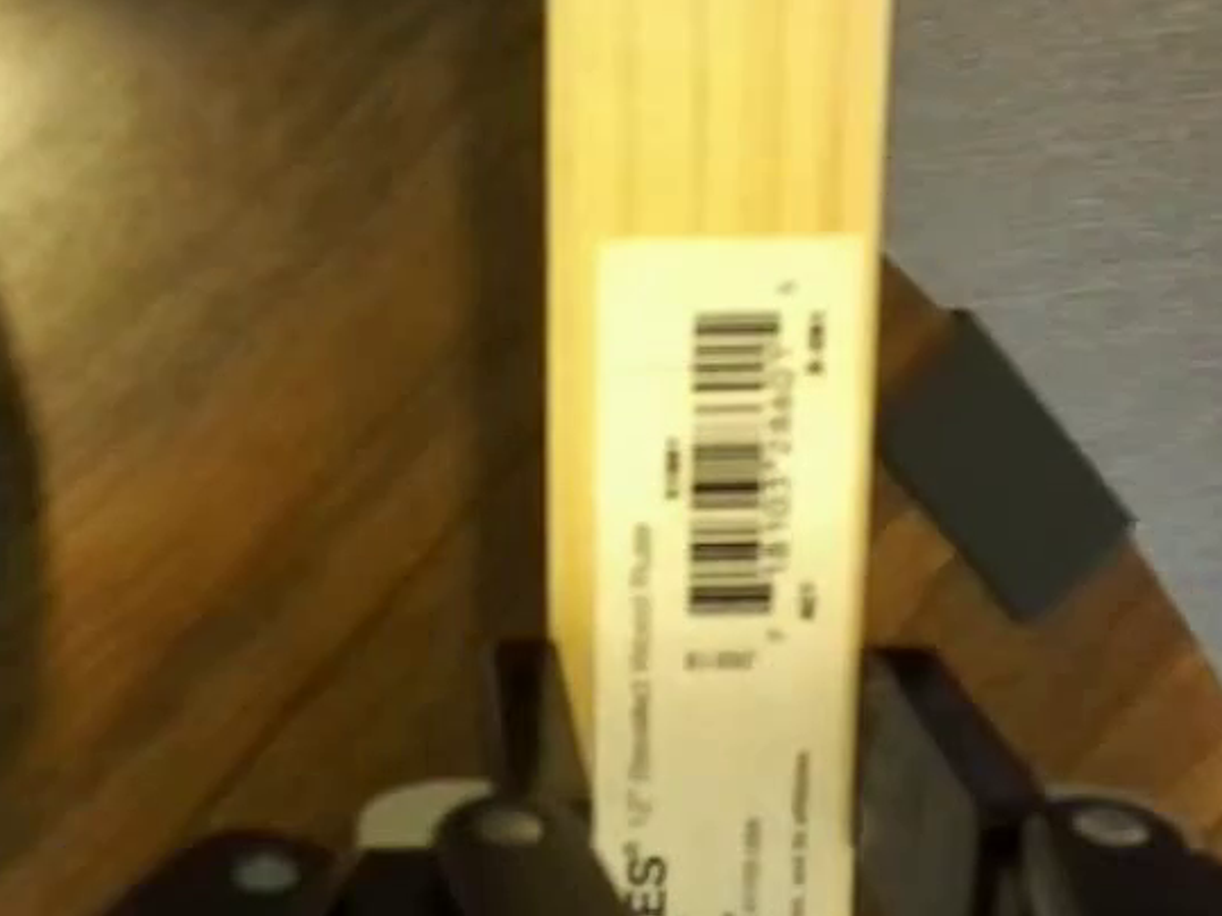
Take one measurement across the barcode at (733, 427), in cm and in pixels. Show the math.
Real size ~ 3.0 cm
Opposite edges: (728, 616), (736, 314)
Apparent size = sqrt((736 - 728)**2 + (616 - 314)**2) = 302 px
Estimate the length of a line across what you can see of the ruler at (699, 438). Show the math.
Real size ~ 3.2 cm
Opposite edges: (549, 438), (871, 438)
Apparent size = 871 - 549 = 322 px
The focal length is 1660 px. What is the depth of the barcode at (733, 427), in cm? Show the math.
Depth = focal length * real size / apparent size = 1660 * 3.0 / 302 = 16.5 cm
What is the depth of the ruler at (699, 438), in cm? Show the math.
Depth = focal length * real size / apparent size = 1660 * 3.2 / 322 = 16.5 cm
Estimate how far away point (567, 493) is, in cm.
16.6
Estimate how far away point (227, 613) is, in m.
0.261
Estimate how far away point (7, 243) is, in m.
0.247
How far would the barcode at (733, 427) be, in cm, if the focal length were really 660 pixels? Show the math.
Depth = focal length * real size / apparent size = 660 * 3.0 / 302 = 6.6 cm
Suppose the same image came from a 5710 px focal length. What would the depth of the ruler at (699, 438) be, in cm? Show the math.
Depth = focal length * real size / apparent size = 5710 * 3.2 / 322 = 56.7 cm
